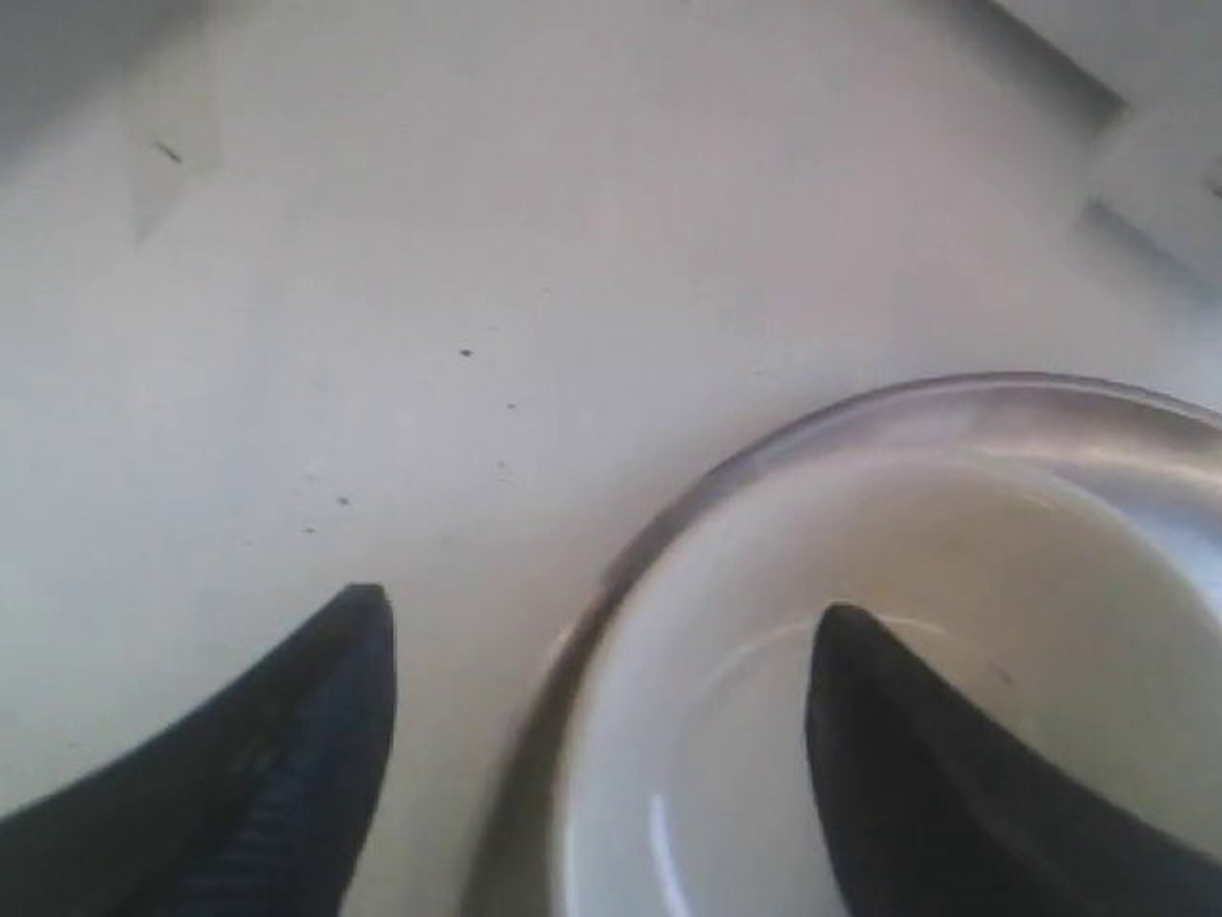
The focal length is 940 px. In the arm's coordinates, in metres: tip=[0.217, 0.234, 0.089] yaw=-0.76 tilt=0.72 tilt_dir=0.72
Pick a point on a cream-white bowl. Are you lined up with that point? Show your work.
Cream-white bowl: pixel (707, 767)
Going straight down, the gripper lands at: (563, 706)
Offset right in the picture ≈ 0.027 m
Offset up in the picture ≈ -0.011 m
Picture right, in the arm's axes = (cos(yaw), sin(yaw)) = (cos(-0.76), sin(-0.76)) = (0.725, -0.689)
Picture up, in the arm's axes = (-sin(yaw), cos(yaw)) = (0.689, 0.725)
Move = offset right × picture right + offset up × picture up = 0.027 × (0.725, -0.689) + (-0.011) × (0.689, 0.725) = (0.012, -0.027) m
Target = tip + move = (0.217, 0.234) + (0.012, -0.027) = (0.229, 0.207) m
Distance to move = √(0.012² + (-0.027)²) = 0.030 m
Lined up (within 0.02 m)? 0.030 ≥ 0.02, so no
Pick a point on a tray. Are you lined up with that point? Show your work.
Tray: pixel (1146, 480)
Going straight down, the gripper lands at: (563, 706)
Offset right in the picture ≈ 0.121 m
Offset up in the picture ≈ 0.048 m
Picture right, in the arm's axes = (cos(yaw), sin(yaw)) = (cos(-0.76), sin(-0.76)) = (0.725, -0.689)
Picture up, in the arm's axes = (-sin(yaw), cos(yaw)) = (0.689, 0.725)
Move = offset right × picture right + offset up × picture up = 0.121 × (0.725, -0.689) + 0.048 × (0.689, 0.725) = (0.121, -0.049) m
Target = tip + move = (0.217, 0.234) + (0.121, -0.049) = (0.338, 0.185) m
Distance to move = √(0.121² + (-0.049)²) = 0.131 m
Lined up (within 0.02 m)? 0.131 ≥ 0.02, so no
